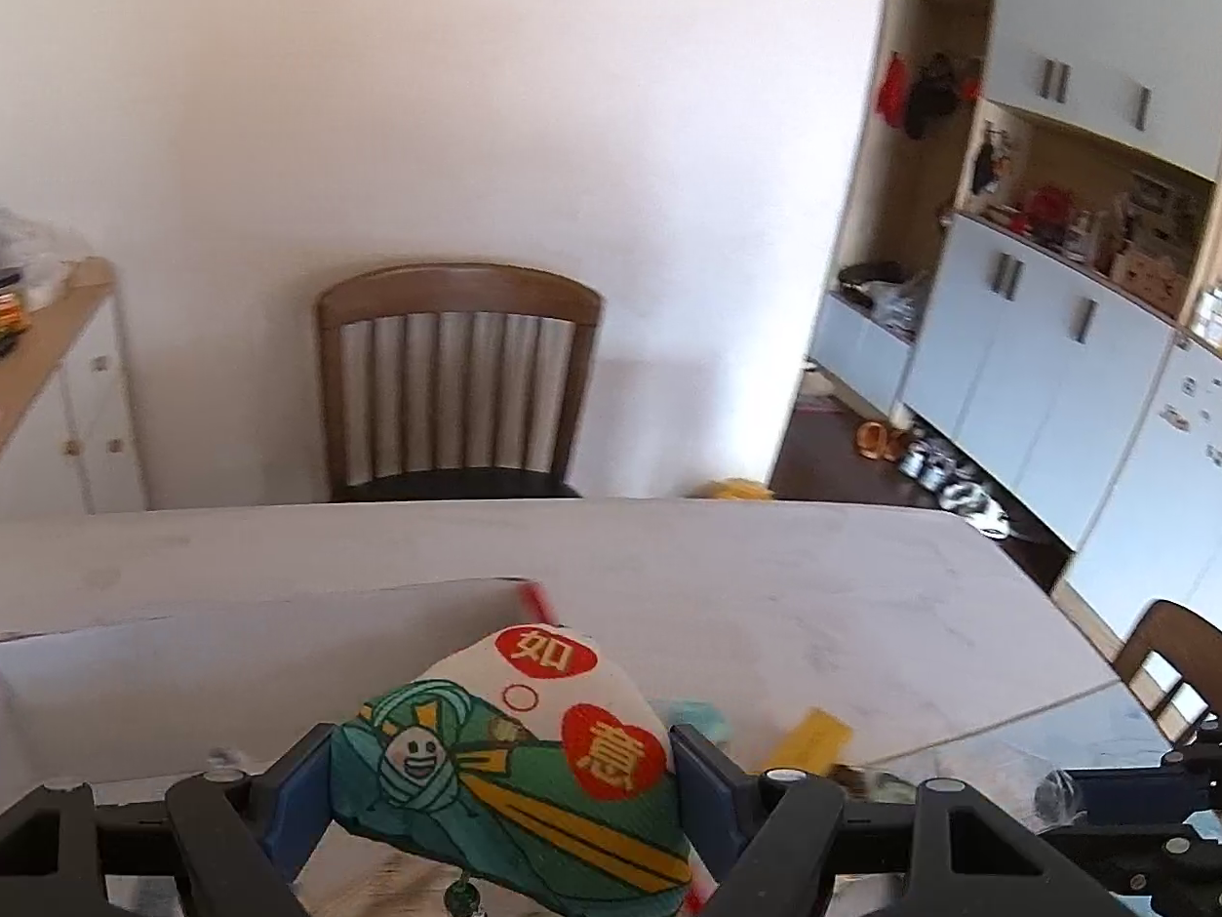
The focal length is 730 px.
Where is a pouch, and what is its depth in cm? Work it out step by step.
Location: (512, 773)
Opposite edges: (376, 696), (679, 821)
Size in pixels = sqrt((679 - 376)^2 + (821 - 696)^2) = 328 px
True size ≈ 6.2 cm
Distance from the camera = focal length * true size / size in pixels = 730 * 6.2 / 328 = 13.8 cm
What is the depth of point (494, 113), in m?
0.964
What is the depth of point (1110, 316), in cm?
150.8
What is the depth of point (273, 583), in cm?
49.6
